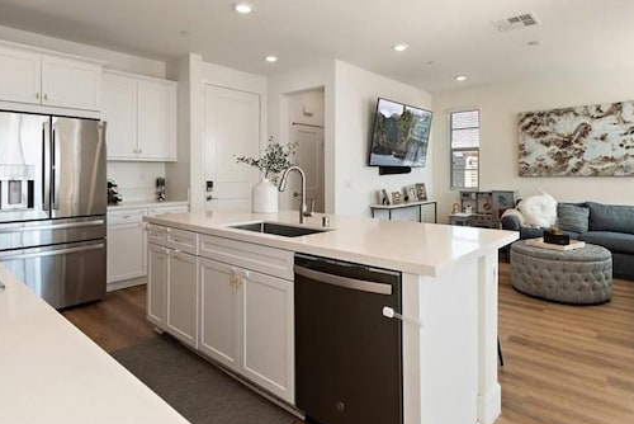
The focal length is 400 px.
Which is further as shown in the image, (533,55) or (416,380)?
(533,55)

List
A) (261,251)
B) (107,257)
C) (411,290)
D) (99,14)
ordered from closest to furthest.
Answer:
(411,290) < (261,251) < (99,14) < (107,257)

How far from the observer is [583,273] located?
11.7 ft

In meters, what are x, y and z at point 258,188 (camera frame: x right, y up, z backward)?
(-0.46, 0.19, -3.16)

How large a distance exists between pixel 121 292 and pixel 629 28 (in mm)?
5898

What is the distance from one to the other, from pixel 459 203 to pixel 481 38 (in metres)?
3.15

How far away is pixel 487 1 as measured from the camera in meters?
3.20

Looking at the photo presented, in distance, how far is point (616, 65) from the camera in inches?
197

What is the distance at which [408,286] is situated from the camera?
150 centimetres

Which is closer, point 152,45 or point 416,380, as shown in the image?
point 416,380

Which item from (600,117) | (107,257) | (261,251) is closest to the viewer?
(261,251)

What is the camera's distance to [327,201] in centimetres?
506

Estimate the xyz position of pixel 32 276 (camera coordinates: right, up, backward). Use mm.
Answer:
(-2522, -565, -3728)

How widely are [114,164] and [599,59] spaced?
6.06 m

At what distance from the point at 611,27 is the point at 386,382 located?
4204mm

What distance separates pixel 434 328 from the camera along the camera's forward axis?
5.15 feet

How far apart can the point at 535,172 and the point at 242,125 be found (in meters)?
4.35

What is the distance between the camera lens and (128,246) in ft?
14.8

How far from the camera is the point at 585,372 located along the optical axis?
243 centimetres

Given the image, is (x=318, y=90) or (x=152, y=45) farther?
(x=318, y=90)

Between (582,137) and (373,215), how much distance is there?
3.14m

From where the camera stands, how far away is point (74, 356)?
0.87 m

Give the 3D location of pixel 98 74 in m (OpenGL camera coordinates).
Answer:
(-2.18, 1.39, -4.10)
